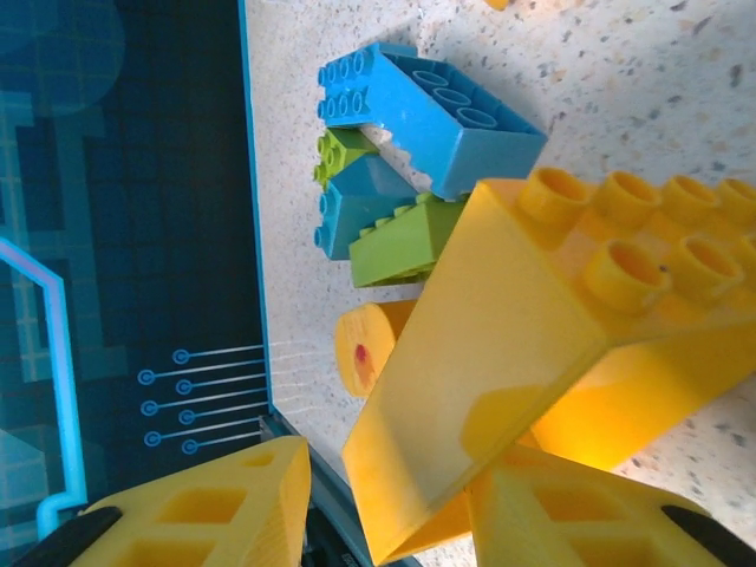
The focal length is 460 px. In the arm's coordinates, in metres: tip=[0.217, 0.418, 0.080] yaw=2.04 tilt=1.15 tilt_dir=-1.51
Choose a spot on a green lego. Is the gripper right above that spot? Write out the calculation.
Green lego: at (392, 253)
Where the gripper would land: (410, 454)
Error right in the image ≈ -0.068 m
Error up in the image ≈ 0.040 m
Image right, in the arm's axes = (cos(yaw), sin(yaw)) = (cos(2.04), sin(2.04)) = (-0.452, 0.892)
Image up, in the arm's axes = (-sin(yaw), cos(yaw)) = (-0.892, -0.452)
Move = error right · image right + error up · image up = -0.068 · (-0.452, 0.892) + 0.040 · (-0.892, -0.452) = (-0.005, -0.079) m
Target = tip + move = (0.217, 0.418) + (-0.005, -0.079) = (0.212, 0.339) m
Length of the move = √((-0.005)² + (-0.079)²) = 0.079 m
Lined up (within 0.02 m)? 0.079 ≥ 0.02, so no
